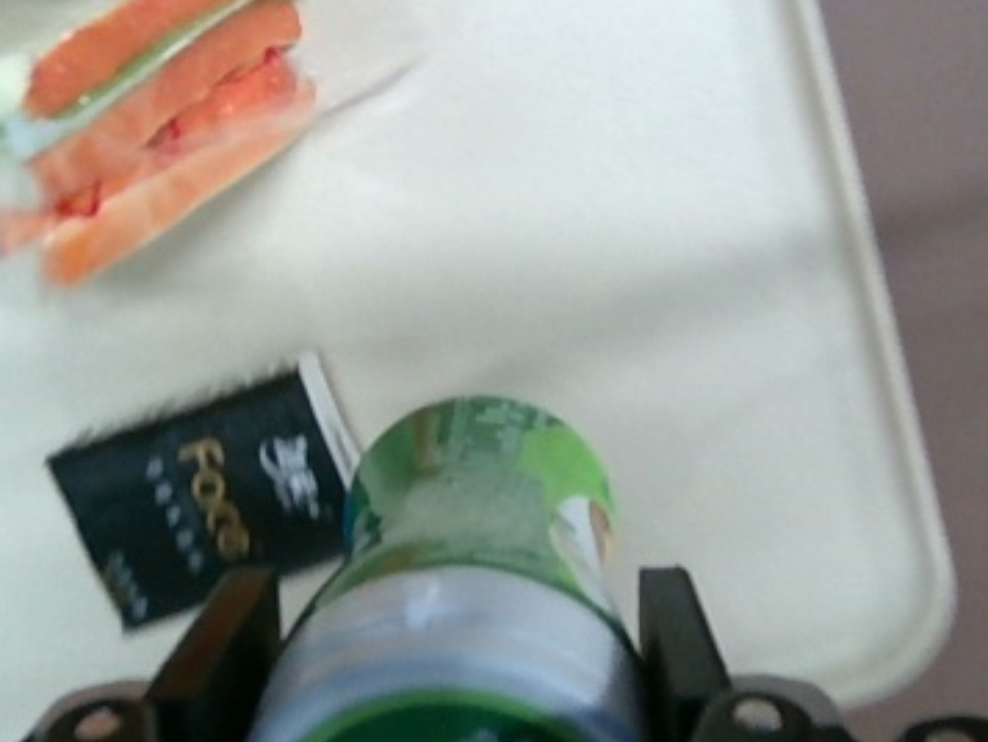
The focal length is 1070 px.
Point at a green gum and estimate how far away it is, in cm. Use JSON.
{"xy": [466, 613], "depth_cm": 12.9}
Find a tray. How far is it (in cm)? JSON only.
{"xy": [601, 134], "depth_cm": 29.1}
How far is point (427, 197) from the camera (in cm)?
29.4
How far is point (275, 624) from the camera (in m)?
0.15
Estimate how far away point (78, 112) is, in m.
0.20
